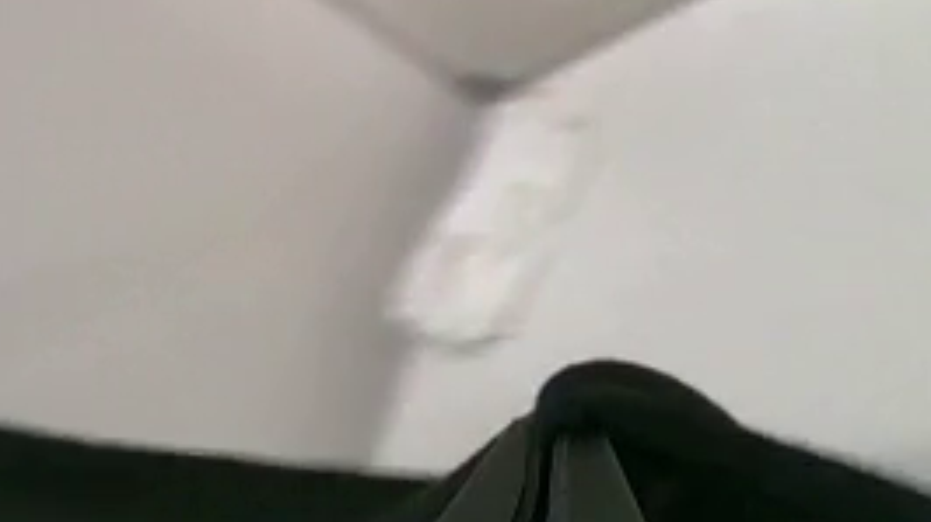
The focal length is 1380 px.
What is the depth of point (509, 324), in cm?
87.0
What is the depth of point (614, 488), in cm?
12.2
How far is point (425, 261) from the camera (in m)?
0.955
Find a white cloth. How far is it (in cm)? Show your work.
Location: (491, 239)
Endpoints: (433, 344), (573, 93)
Size in the image = √((573 − 433)² + (344 − 93)²) = 287 px
Actual size ≈ 19.7 cm
Depth = focal length × actual size ÷ size in the image = 1380 × 19.7 ÷ 287 = 94.7 cm
